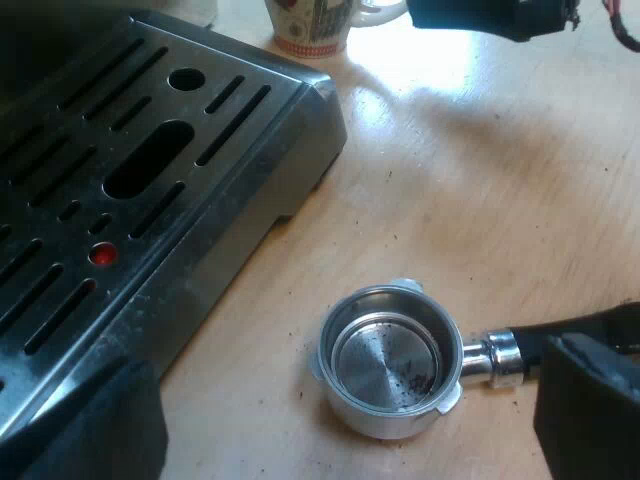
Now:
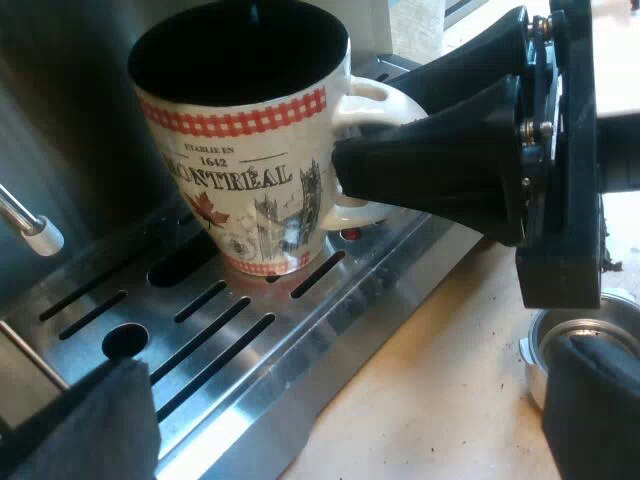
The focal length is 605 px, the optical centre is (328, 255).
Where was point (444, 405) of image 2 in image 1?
[239, 429]
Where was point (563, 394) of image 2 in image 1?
on the gripper
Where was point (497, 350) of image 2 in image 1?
[295, 353]
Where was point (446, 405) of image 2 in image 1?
[242, 429]
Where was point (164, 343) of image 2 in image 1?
out of view
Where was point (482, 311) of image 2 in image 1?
[277, 309]
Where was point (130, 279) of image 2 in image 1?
out of view
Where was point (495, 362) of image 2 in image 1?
[293, 367]
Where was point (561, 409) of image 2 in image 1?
on the gripper
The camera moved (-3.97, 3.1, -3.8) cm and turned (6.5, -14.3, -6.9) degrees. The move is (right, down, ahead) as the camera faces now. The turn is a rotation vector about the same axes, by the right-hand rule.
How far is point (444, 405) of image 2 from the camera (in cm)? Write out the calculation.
In image 1: (239, 429)
Lens distortion: small
Corrected for the turn = (239, 429) rotated by (-6.5, 14.3, 6.9) degrees = (365, 501)
Shift in y = 501 − 405 = 96 px
Pixels from centre = 501 − 255 = 246 px
Depth = (focal length × move down − pixels from centre × move ahead) / shift = (605 × 3.1 − 246 × (-3.8)) / 96 = (1875.5 − (-934.8)) / 96 = 2810.3 / 96 = 29.3 cm
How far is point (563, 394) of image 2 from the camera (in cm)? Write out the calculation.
In image 1: it moves with the camera, so can't triangulate
Depth ≈ 10.6 cm
